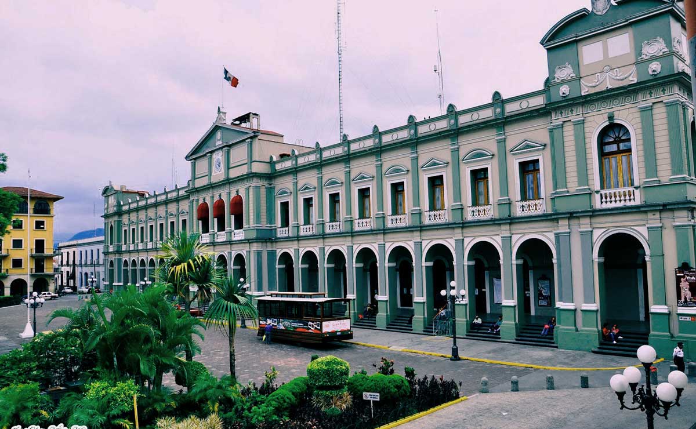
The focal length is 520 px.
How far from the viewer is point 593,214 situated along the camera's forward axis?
2117 centimetres

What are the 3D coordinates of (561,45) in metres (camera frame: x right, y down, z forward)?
(9.16, -7.25, 22.27)

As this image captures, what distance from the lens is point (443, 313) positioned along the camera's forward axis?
89.0 ft

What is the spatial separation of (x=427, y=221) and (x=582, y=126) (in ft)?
30.4

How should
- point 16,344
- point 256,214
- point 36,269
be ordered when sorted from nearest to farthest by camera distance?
1. point 16,344
2. point 256,214
3. point 36,269

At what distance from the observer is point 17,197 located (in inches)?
1395

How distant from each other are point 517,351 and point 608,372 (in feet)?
15.6

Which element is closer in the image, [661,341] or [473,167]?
[661,341]

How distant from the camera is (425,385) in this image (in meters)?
14.9

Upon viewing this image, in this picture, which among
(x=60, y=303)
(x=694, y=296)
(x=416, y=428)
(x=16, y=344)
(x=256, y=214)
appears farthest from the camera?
(x=60, y=303)

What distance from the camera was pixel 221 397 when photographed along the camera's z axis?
40.7ft

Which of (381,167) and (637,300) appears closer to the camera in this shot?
(637,300)

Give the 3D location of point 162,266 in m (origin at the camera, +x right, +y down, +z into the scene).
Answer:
(-6.34, 1.77, 17.70)

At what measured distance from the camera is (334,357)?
14258 millimetres

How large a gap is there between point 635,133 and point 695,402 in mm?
10652

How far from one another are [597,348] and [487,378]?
594 cm

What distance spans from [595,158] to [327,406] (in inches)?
601

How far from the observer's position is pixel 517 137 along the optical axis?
2436 cm

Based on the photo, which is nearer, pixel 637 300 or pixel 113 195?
pixel 637 300

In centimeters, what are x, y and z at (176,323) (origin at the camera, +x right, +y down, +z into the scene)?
(-409, 258, 1234)

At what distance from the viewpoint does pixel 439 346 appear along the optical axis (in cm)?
2377

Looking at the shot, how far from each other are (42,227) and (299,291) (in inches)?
2011

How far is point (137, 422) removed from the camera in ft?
35.5
